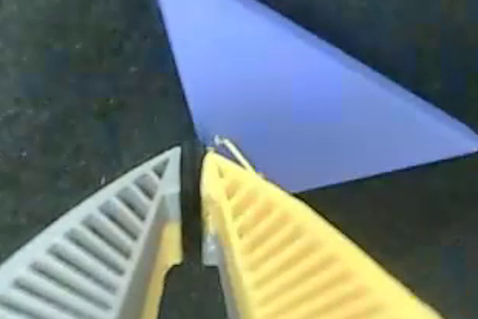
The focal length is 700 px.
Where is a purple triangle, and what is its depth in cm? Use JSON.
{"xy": [283, 89], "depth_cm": 11.3}
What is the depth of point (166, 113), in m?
0.124
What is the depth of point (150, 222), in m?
0.105
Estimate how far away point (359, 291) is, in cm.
9.1
